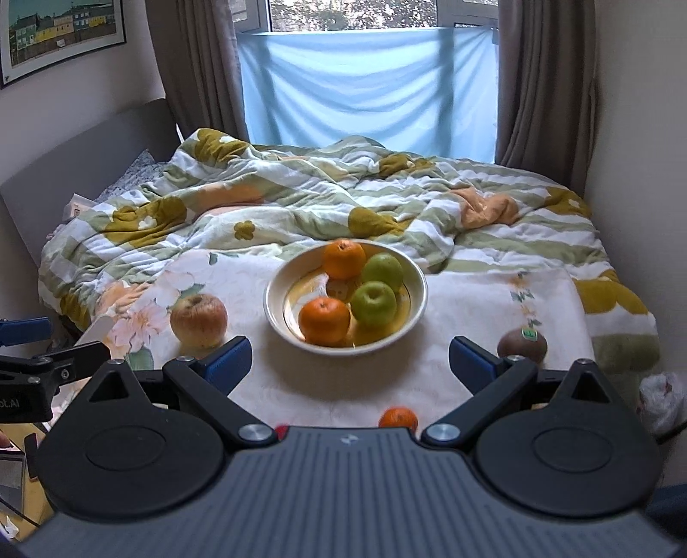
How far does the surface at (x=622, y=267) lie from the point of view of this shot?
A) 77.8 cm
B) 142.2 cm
A)
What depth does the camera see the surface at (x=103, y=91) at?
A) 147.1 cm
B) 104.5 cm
B)
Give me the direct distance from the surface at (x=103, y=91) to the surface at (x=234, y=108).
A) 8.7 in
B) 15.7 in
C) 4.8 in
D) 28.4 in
D)
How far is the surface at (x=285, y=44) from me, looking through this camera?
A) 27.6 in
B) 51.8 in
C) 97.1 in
B)
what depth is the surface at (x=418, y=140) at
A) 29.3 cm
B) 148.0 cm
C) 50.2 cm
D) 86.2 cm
B)
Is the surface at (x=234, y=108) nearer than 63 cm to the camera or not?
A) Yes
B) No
B)
